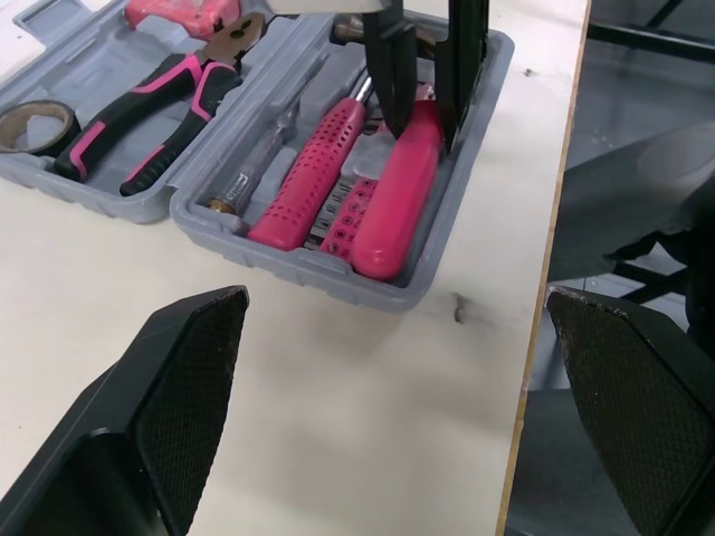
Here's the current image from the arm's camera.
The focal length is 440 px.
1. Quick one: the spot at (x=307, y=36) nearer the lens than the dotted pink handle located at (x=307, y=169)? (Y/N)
N
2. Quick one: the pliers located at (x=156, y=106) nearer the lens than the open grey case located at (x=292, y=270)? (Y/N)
N
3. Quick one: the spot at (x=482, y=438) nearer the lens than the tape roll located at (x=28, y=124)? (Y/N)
Y
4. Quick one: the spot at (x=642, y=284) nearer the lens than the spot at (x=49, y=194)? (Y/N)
N
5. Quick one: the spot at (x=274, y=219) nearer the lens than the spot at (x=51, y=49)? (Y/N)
Y
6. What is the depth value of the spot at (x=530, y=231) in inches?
8.6 inches
